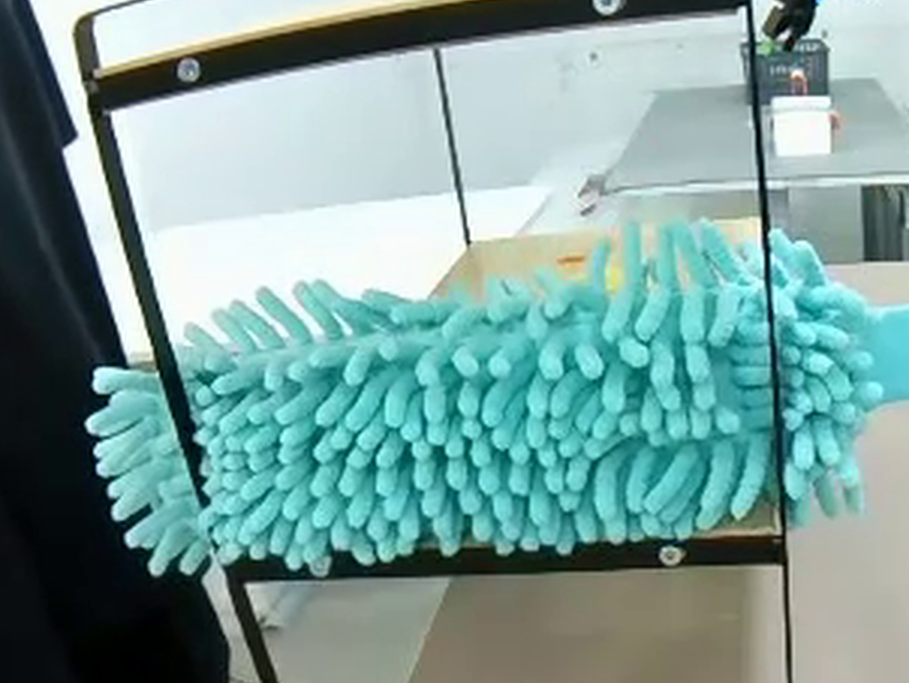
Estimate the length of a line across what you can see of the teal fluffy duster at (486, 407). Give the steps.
Physical span ≈ 8.7 cm
Edge pixels: (467, 294), (512, 555)
Span in pixels = sqrt((512 - 467)^2 + (555 - 294)^2) = 265 px
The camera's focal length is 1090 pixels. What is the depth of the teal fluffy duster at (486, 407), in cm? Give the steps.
Depth = focal length * physical span / span in pixels = 1090 * 8.7 / 265 = 35.8 cm
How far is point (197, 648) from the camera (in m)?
0.776
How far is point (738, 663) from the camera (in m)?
0.553
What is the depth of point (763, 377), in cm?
33.0
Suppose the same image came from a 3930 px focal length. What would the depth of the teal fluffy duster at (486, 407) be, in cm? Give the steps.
Depth = focal length * physical span / span in pixels = 3930 * 8.7 / 265 = 129.0 cm
